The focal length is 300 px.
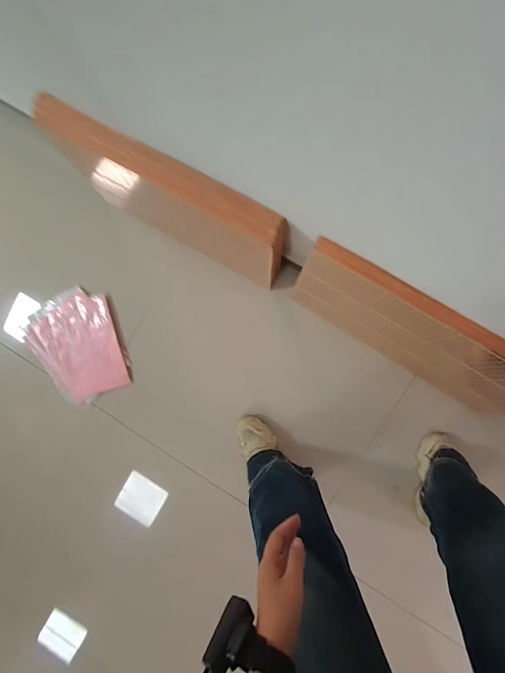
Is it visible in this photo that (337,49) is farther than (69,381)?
No

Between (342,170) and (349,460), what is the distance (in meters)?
0.788

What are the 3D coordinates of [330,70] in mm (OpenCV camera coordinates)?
(157, -537, 610)

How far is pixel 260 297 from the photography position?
87.1 centimetres

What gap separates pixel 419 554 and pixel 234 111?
1.187m

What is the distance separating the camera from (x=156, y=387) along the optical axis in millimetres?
956

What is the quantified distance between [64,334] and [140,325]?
0.809 ft

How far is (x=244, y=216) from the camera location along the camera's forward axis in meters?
0.564

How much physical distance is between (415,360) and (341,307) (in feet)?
0.800

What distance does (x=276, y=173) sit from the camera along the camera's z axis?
0.700 metres

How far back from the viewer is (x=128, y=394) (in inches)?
36.96

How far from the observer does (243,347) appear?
0.706 m

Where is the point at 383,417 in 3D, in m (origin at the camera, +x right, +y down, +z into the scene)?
(0.393, 0.242, 0.908)

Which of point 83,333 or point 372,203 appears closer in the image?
point 372,203

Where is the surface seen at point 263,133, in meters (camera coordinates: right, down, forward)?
(0.024, -0.450, 0.671)

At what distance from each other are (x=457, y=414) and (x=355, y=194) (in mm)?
646

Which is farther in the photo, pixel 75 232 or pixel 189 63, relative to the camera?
pixel 75 232

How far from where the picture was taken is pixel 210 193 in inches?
22.82

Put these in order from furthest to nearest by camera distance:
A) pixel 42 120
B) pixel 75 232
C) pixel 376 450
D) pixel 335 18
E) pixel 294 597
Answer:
pixel 75 232 > pixel 376 450 > pixel 42 120 > pixel 335 18 > pixel 294 597

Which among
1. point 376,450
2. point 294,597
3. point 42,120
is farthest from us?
point 376,450

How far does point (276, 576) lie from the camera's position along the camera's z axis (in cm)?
36.1

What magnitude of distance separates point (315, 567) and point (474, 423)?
607 millimetres

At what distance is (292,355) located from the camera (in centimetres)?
92.6
